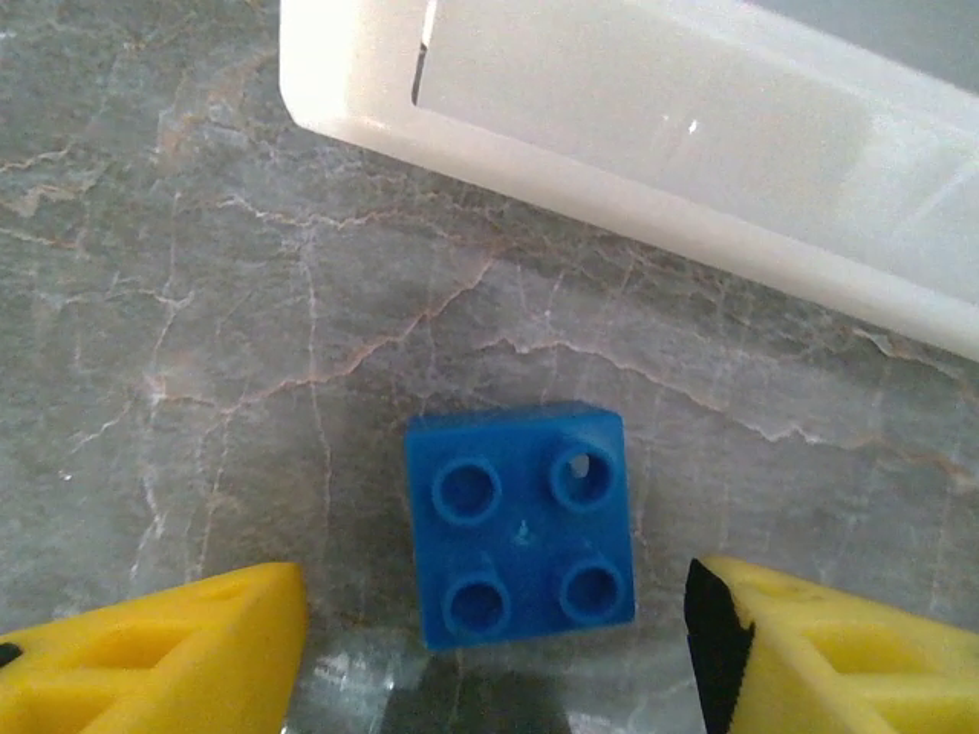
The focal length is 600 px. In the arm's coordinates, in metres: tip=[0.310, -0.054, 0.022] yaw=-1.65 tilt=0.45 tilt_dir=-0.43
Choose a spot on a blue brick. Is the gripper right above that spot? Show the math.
Blue brick: pixel (520, 528)
Where the gripper would land: (489, 591)
Gap right in the picture ≈ 0.003 m
Gap up in the picture ≈ 0.012 m
Picture right, in the arm's axes = (cos(yaw), sin(yaw)) = (cos(-1.65), sin(-1.65)) = (-0.079, -0.997)
Picture up, in the arm's axes = (-sin(yaw), cos(yaw)) = (0.997, -0.079)
Move = gap right × picture right + gap up × picture up = 0.003 × (-0.079, -0.997) + 0.012 × (0.997, -0.079) = (0.012, -0.004) m
Target = tip + move = (0.310, -0.054) + (0.012, -0.004) = (0.322, -0.058) m
Distance to move = √(0.012² + (-0.004)²) = 0.013 m
Lined up (within 0.02 m)? 0.013 < 0.02, so yes
